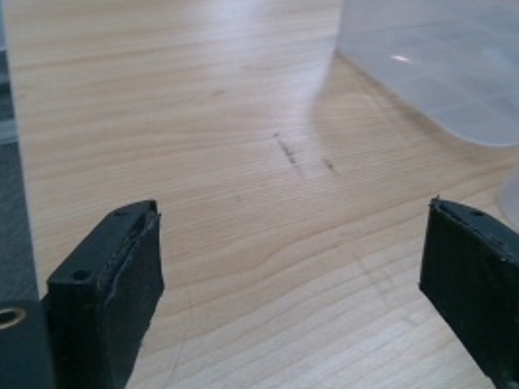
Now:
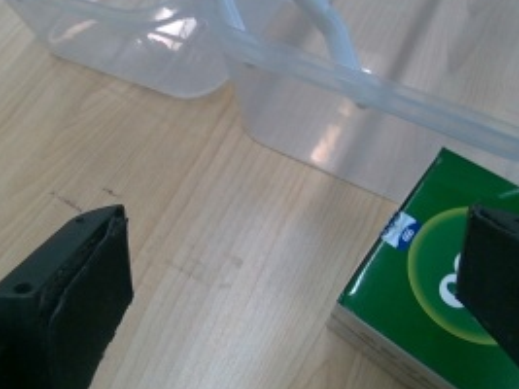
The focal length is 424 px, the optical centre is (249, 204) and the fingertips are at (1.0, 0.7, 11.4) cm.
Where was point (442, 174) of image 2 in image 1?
out of view
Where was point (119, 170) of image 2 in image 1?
[349, 156]
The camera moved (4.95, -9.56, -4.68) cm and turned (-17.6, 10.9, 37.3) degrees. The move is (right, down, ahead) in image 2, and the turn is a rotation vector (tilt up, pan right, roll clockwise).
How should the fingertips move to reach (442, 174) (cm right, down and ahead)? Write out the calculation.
Match in image 1: out of view, so can't triangulate
Estimated depth ≈ 18.1 cm
Right of the camera = (x − centre x) × depth ÷ focal length = (442 − 249) × 18.1 ÷ 424 = 8.2 cm
Down from the camera = (y − centre y) × depth ÷ focal length = (174 − 204) × 18.1 ÷ 424 = -1.3 cm
From the fingertips = (right, down, depth) − fingertips = (8.2, -1.3, 18.1) − (1.0, 0.7, 11.4) = (7.2, -2.0, 6.7) cm
Would the fingertips close on that exact spot? no
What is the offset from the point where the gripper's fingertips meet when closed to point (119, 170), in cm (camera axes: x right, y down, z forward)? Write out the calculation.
Match in image 1: (349, 156)
Lens distortion: small
Without the rotation = (349, 156) rotated by (17.6, -10.9, -37.3) degrees = (180, -5)
Disparity in y = -5 − 170 = -175 px
Pixels from centre = -5 − 204 = -209 px
Depth = (focal length × move down − pixels from centre × move ahead) ÷ disparity = (424 × (-9.56) − (-209) × (-4.68)) ÷ (-175) = (-4053.44 − 978.12) ÷ (-175) = -5031.56 ÷ (-175) = 28.8 cm
Right of the camera = (x − centre x) × depth ÷ focal length = (119 − 249) × 28.8 ÷ 424 = -8.8 cm
Down from the camera = (y − centre y) × depth ÷ focal length = (170 − 204) × 28.8 ÷ 424 = -2.3 cm
From the fingertips = (right, down, depth) − fingertips = (-8.8, -2.3, 28.8) − (1.0, 0.7, 11.4) = (-9.8, -3.0, 17.4) cm
Would the fingertips close on that exact spot? no
